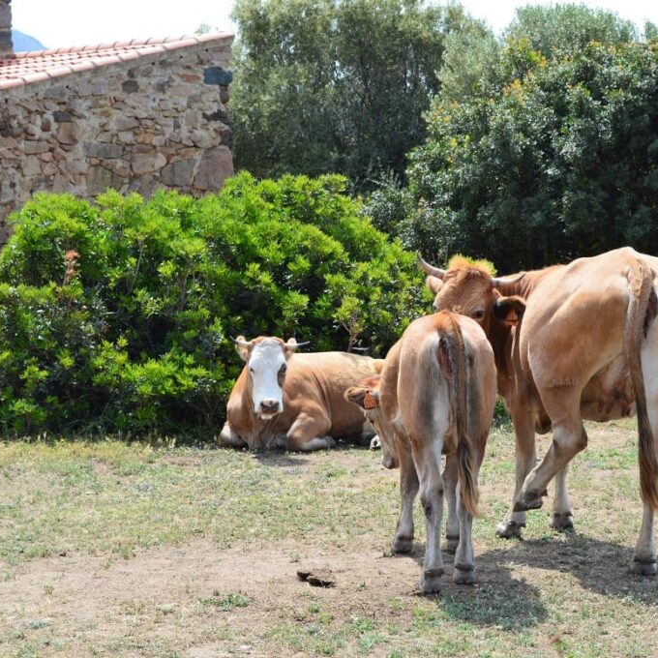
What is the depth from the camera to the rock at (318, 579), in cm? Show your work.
Edge pixels: (296, 572), (334, 586)
Actual size parallel to the image plane ≈ 24.0 cm
Size in pixels = √((334 - 296)² + (586 - 572)²) = 40 px
Focal length ≈ 1210 px
Depth = focal length · actual size / size in pixels = 1210 · 24.0 / 40 = 726.0 cm
